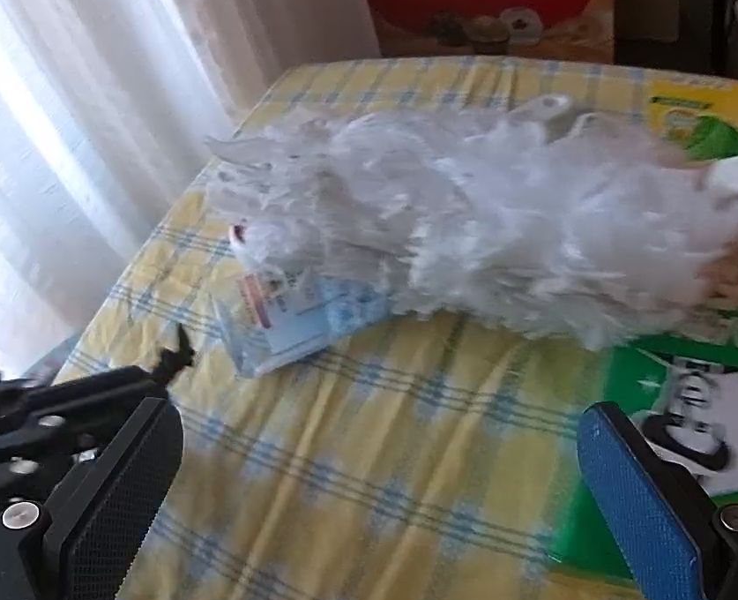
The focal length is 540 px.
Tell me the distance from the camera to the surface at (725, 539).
6.4 centimetres
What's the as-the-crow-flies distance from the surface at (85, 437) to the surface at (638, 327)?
17.6 centimetres
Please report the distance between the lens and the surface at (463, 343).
21.7 centimetres
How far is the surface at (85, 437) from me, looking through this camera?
16.1 centimetres
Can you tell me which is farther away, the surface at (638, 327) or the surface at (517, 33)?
the surface at (517, 33)
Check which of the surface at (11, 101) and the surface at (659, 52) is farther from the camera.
the surface at (659, 52)
